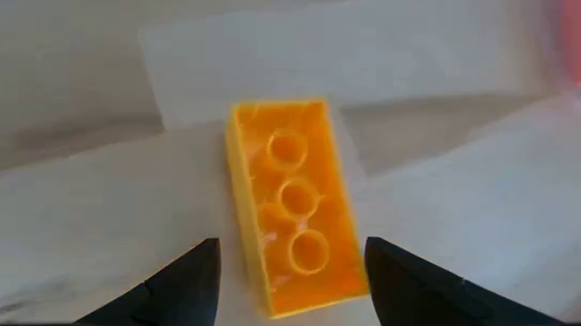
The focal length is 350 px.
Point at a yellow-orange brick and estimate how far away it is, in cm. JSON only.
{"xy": [294, 217], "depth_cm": 10.6}
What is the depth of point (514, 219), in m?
0.16
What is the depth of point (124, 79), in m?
0.13
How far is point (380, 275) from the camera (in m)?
0.09
